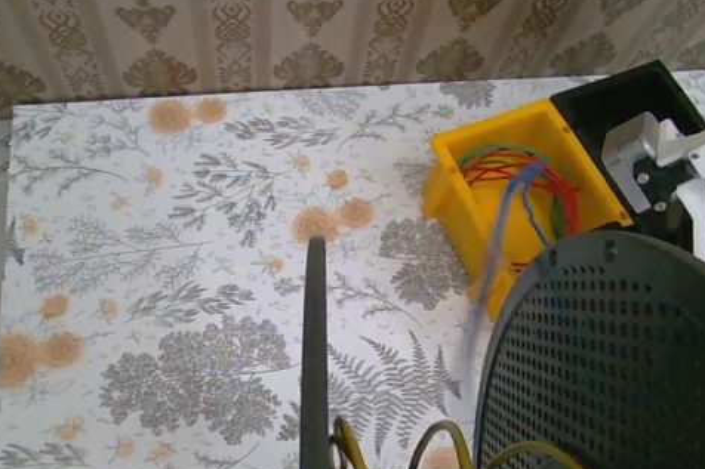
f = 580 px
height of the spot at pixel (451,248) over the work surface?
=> roughly 0.0 centimetres
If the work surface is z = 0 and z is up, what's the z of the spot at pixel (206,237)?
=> roughly 0.0 centimetres
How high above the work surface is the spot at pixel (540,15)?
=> roughly 8.1 centimetres
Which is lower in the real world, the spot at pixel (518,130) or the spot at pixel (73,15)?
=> the spot at pixel (518,130)
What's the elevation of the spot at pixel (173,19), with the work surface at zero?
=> roughly 9.1 centimetres
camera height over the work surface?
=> roughly 47.4 centimetres
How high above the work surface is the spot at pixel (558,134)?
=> roughly 7.5 centimetres
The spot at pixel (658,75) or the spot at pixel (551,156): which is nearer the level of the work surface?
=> the spot at pixel (551,156)
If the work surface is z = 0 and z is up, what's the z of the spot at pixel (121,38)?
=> roughly 7.3 centimetres
